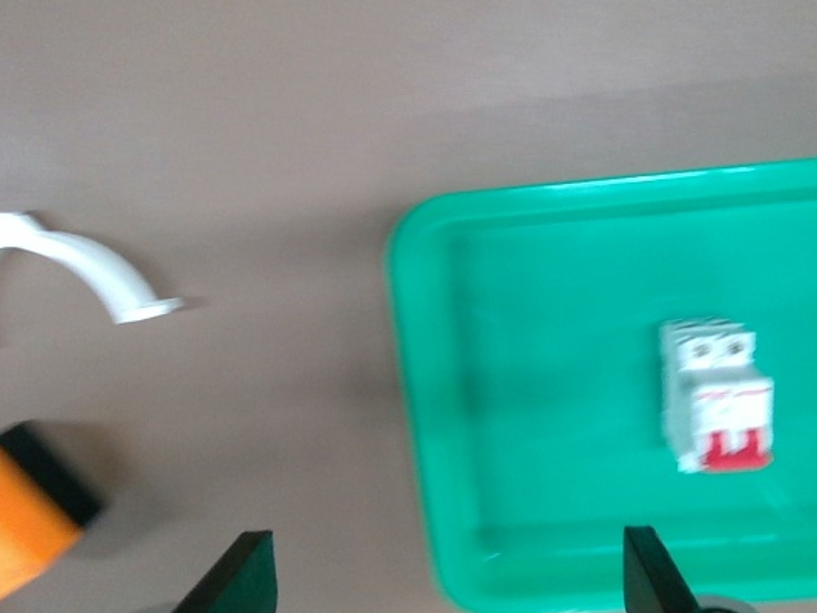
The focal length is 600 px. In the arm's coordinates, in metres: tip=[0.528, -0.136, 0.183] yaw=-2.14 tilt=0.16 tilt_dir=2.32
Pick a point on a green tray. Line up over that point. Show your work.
Green tray: pixel (534, 293)
Spot straight below the gripper: (479, 338)
Error right in the image ≈ 0.030 m
Error up in the image ≈ 0.027 m
Image right, in the arm's axes = (cos(yaw), sin(yaw)) = (cos(-2.14), sin(-2.14)) = (-0.539, -0.842)
Image up, in the arm's axes = (-sin(yaw), cos(yaw)) = (0.842, -0.539)
Move = error right · image right + error up · image up = 0.030 · (-0.539, -0.842) + 0.027 · (0.842, -0.539) = (0.007, -0.040) m
New position = tip + move = (0.528, -0.136) + (0.007, -0.040) = (0.535, -0.176) m
Length of the move = √(0.007² + (-0.040)²) = 0.041 m
Lined up already (within 0.02 m)? 0.041 ≥ 0.02, so no
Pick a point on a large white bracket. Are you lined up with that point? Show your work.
Large white bracket: pixel (97, 265)
Spot straight below the gripper: (479, 338)
Error right in the image ≈ -0.212 m
Error up in the image ≈ 0.046 m
Image right, in the arm's axes = (cos(yaw), sin(yaw)) = (cos(-2.14), sin(-2.14)) = (-0.539, -0.842)
Image up, in the arm's axes = (-sin(yaw), cos(yaw)) = (0.842, -0.539)
Move = error right · image right + error up · image up = -0.212 · (-0.539, -0.842) + 0.046 · (0.842, -0.539) = (0.153, 0.154) m
New position = tip + move = (0.528, -0.136) + (0.153, 0.154) = (0.681, 0.018) m
Length of the move = √(0.153² + 0.154²) = 0.217 m
Lined up (within 0.02 m)? 0.217 ≥ 0.02, so no
